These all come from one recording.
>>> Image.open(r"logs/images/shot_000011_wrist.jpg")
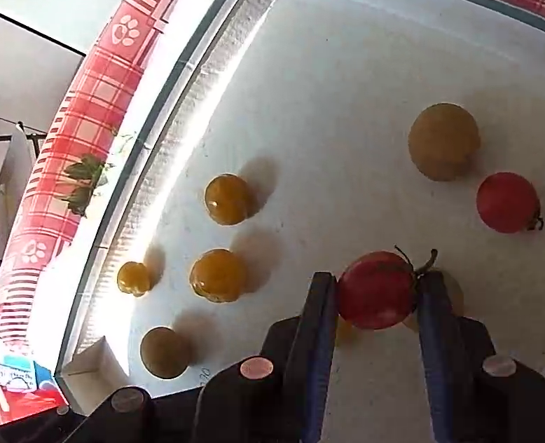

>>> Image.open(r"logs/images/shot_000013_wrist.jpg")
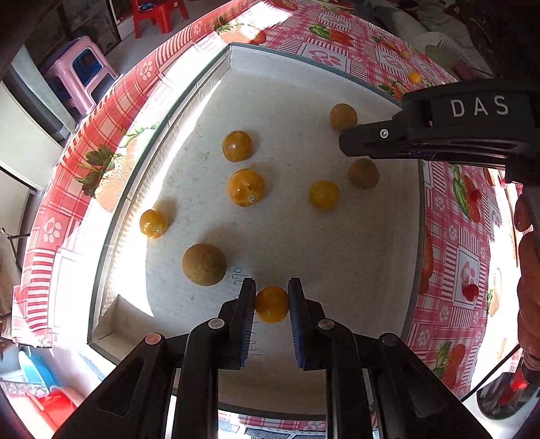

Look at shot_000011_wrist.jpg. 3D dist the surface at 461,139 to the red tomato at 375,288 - 6 cm
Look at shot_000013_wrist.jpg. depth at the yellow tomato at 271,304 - 11 cm
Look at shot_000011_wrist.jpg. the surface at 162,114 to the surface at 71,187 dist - 9 cm
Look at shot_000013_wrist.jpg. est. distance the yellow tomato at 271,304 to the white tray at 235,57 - 24 cm
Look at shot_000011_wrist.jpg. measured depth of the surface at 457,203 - 15 cm
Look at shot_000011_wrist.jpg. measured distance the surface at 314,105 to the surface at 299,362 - 14 cm
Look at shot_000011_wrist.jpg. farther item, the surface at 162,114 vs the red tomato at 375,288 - the surface at 162,114
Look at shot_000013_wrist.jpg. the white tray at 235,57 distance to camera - 16 cm
